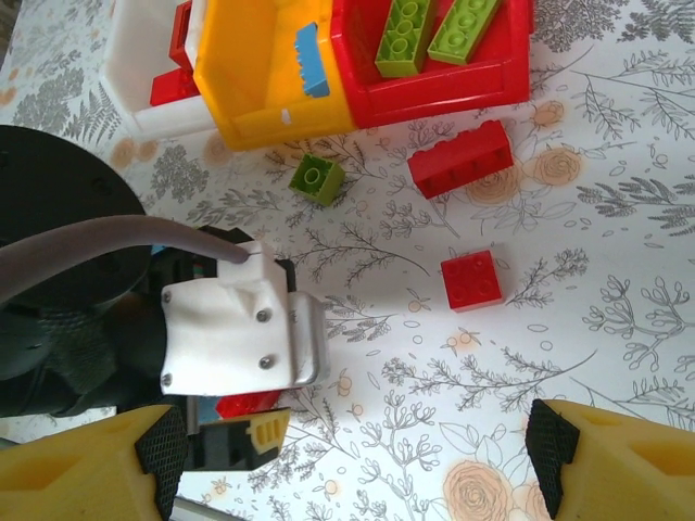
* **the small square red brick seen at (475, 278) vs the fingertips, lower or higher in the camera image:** higher
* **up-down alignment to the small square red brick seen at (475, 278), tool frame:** down: 4.9 cm
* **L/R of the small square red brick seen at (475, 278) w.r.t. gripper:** right
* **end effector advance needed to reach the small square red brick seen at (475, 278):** 16.1 cm
